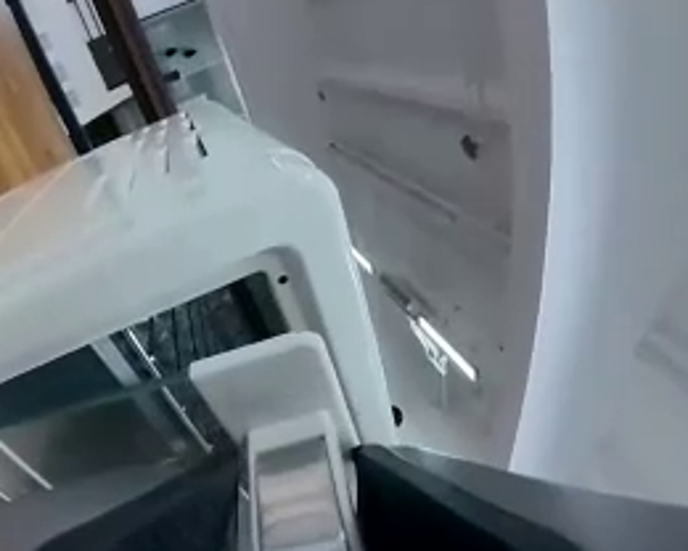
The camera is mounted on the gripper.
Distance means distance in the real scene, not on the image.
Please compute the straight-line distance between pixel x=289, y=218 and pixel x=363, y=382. About 7.7 cm
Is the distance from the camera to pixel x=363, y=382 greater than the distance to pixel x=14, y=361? Yes
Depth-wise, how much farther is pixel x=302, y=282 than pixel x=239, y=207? About 2.0 cm
